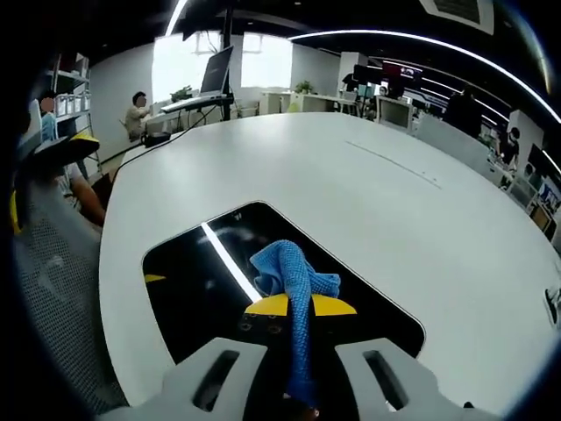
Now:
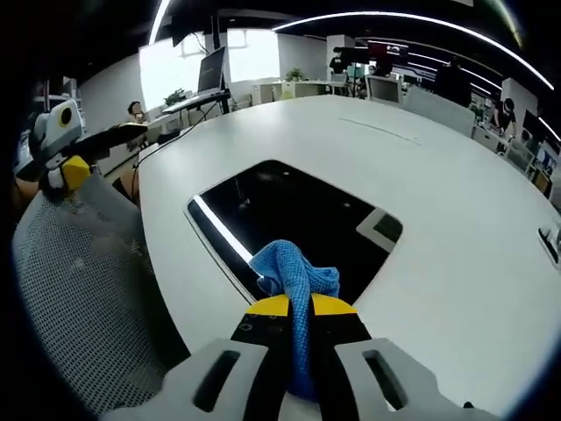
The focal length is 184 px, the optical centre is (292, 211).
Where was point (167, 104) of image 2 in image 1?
[172, 100]
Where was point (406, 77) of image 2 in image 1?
[414, 101]
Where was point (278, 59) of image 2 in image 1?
[290, 69]
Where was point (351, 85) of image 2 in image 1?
[360, 104]
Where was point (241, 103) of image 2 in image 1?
[248, 109]
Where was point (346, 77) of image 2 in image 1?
[356, 96]
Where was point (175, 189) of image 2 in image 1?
[140, 221]
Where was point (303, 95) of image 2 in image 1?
[310, 109]
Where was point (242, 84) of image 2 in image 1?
[251, 90]
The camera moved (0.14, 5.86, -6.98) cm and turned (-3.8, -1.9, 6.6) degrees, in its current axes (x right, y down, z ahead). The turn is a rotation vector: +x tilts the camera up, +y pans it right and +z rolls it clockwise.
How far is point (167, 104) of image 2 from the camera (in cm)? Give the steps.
Same point in image 1: (172, 100)
Lens distortion: too large to triangulate
Depth by eye ≈ 196.8 cm
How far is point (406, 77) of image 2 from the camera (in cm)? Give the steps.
Same point in image 1: (414, 101)
Lens distortion: too large to triangulate
Depth by eye ≈ 354.2 cm
